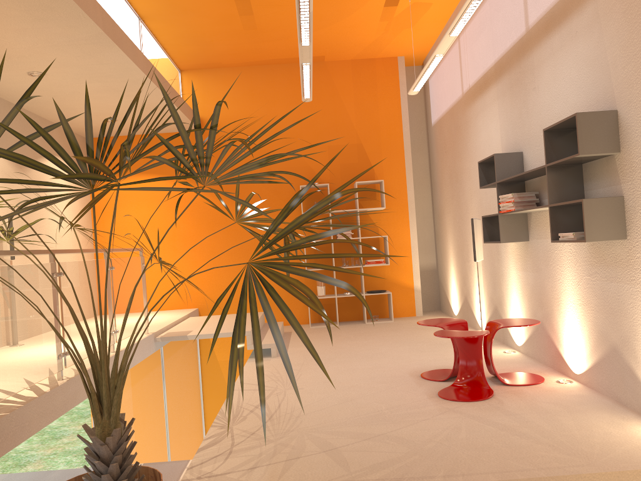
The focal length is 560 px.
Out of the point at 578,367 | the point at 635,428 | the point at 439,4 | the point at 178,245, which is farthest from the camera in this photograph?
the point at 178,245

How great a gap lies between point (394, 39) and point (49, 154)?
20.8ft

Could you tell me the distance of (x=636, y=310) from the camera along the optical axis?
3321mm

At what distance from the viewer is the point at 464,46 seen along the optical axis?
636 centimetres

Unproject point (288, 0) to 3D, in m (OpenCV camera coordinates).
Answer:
(-0.35, -2.63, 6.10)

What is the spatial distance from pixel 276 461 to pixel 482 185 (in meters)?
3.42

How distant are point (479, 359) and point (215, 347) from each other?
4.87m

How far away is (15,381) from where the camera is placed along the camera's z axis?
10.5 feet

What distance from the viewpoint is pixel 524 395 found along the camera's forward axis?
3.89 m

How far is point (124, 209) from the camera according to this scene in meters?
8.14

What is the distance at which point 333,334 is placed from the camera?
23.2 ft

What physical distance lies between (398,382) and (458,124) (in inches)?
144

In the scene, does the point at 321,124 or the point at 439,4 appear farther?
the point at 321,124

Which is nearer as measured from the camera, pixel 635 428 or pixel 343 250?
pixel 635 428

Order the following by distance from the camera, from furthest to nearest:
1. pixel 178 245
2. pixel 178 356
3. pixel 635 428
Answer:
pixel 178 245
pixel 178 356
pixel 635 428

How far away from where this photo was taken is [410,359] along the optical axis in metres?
5.32

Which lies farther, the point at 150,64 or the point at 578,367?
the point at 150,64

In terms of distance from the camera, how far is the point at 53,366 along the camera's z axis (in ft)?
12.0

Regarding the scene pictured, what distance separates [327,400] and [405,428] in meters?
0.86

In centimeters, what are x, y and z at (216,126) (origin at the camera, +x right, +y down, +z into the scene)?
(-41, -45, 220)

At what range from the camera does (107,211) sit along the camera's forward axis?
813 centimetres

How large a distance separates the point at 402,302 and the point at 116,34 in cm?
529

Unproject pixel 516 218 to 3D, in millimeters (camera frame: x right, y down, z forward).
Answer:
(1719, -190, 4878)
